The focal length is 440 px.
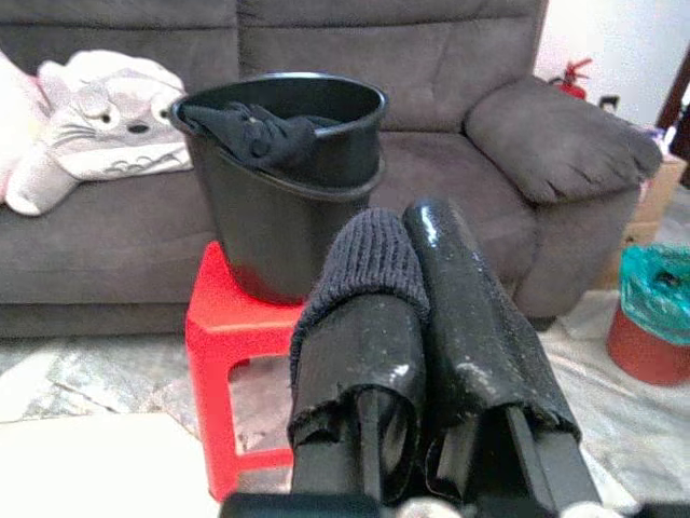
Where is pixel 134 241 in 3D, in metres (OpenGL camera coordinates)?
(-0.442, 0.020, -0.907)

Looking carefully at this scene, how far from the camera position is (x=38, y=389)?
3.441ft

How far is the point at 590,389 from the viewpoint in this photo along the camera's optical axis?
104.8cm

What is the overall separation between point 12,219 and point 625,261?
4.449 feet

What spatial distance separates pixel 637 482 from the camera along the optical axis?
86.9 cm

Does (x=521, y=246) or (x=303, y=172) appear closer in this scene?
(x=303, y=172)

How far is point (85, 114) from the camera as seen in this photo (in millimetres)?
907

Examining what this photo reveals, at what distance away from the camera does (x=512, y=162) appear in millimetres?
1004

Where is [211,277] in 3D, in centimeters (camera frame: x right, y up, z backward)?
(-22.5, -4.5, -72.7)

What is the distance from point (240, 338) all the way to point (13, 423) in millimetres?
718

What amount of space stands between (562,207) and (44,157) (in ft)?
3.549

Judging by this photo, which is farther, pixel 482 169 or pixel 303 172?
pixel 482 169

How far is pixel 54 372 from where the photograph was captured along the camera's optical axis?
1.088 metres

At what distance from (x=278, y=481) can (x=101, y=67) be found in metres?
0.997

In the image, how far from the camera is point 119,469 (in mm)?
884

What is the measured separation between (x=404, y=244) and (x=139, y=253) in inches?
37.27

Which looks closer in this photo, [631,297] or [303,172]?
[303,172]

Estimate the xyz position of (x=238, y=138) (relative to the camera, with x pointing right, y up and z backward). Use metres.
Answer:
(-0.121, 0.124, -0.488)

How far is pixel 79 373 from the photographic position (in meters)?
1.083

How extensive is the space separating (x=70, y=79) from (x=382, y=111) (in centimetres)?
83.7

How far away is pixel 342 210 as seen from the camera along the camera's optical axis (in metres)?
0.580
